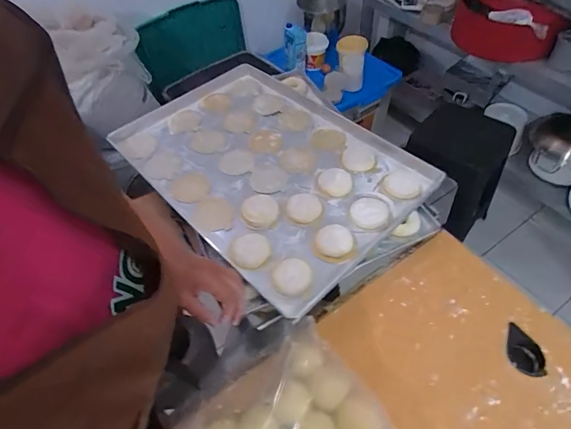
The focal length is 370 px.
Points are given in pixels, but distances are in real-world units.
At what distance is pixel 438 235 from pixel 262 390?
40.4 cm

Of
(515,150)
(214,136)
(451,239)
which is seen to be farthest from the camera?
(515,150)

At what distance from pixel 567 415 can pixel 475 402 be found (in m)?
0.117

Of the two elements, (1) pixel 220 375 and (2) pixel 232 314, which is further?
(1) pixel 220 375

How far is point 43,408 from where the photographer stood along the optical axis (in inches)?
8.61

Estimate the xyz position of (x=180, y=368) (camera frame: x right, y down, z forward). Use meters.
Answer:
(-0.129, 0.191, 0.456)

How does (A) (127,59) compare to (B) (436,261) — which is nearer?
(B) (436,261)

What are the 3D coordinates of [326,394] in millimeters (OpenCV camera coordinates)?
(57, 249, 512)

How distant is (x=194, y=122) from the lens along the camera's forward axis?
884 millimetres

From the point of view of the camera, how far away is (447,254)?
2.136ft

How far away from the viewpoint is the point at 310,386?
519 millimetres

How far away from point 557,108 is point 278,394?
1.606 meters

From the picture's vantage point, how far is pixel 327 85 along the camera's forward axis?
5.366 ft

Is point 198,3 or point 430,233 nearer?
point 430,233

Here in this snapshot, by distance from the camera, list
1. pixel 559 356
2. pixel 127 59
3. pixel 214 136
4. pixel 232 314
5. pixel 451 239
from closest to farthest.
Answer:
pixel 232 314 < pixel 559 356 < pixel 451 239 < pixel 214 136 < pixel 127 59

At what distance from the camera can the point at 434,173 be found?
27.93 inches

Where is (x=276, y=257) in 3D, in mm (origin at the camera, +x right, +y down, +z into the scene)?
(-15, 72, 621)

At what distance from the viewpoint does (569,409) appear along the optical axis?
50.0 cm

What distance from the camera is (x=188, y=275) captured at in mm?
469

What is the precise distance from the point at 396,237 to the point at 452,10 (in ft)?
4.488

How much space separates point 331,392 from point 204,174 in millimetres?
477

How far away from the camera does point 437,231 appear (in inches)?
25.51

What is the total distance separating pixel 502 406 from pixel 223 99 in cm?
82.9
